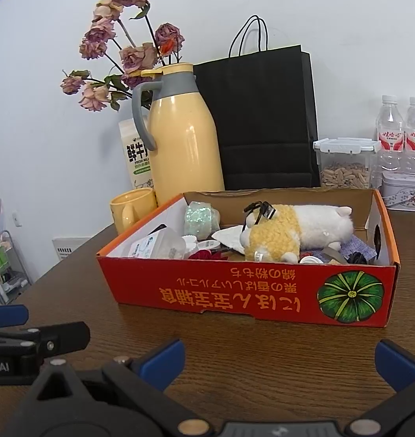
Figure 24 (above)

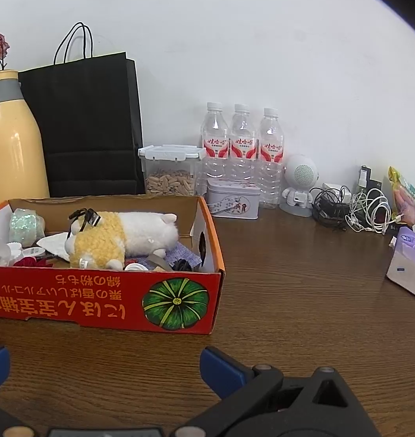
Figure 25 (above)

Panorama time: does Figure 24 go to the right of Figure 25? no
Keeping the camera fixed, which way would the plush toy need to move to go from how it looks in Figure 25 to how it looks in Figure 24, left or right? right
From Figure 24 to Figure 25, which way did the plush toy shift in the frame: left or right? left
